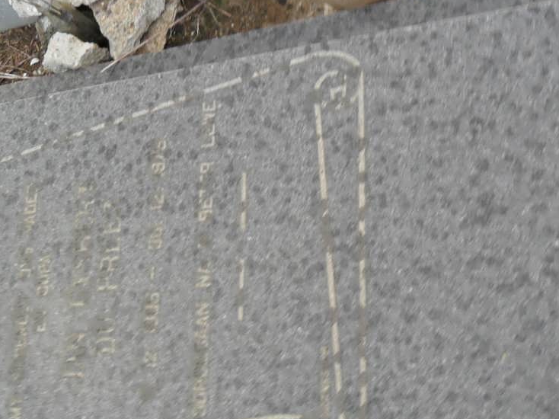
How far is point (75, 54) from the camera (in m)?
1.615
